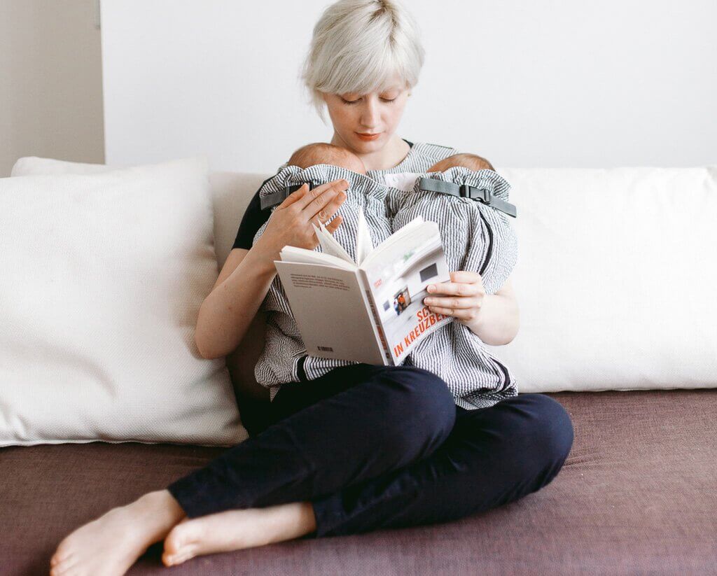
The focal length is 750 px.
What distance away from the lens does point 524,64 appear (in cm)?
205

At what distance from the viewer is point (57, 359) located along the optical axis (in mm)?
1410

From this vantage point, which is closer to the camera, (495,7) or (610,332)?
(610,332)

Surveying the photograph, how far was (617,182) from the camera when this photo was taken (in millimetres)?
1750

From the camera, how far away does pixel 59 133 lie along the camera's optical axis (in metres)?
2.19

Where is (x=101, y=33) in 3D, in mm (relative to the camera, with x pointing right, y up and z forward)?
(-650, 642, 1901)

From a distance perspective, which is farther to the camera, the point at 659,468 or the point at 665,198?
the point at 665,198

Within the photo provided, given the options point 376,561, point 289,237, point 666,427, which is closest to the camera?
point 376,561

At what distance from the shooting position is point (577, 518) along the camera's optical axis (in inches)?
46.1

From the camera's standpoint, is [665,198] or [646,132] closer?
[665,198]

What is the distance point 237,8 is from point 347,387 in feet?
3.59

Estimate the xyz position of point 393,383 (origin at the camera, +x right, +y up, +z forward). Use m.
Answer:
(0.05, -0.15, 1.17)

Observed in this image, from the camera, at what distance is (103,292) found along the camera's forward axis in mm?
1456

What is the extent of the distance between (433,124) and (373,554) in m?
1.30

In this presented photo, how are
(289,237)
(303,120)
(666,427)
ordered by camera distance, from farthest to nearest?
(303,120), (666,427), (289,237)

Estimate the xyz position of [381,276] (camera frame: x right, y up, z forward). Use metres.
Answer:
(0.04, 0.02, 1.14)

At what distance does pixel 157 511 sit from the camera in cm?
106

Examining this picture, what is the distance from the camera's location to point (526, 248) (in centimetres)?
169

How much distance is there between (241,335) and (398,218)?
0.38m

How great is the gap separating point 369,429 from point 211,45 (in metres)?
1.21

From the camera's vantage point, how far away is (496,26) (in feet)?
6.61

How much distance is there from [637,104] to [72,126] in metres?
1.63

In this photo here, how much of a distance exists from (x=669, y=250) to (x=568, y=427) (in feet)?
2.19
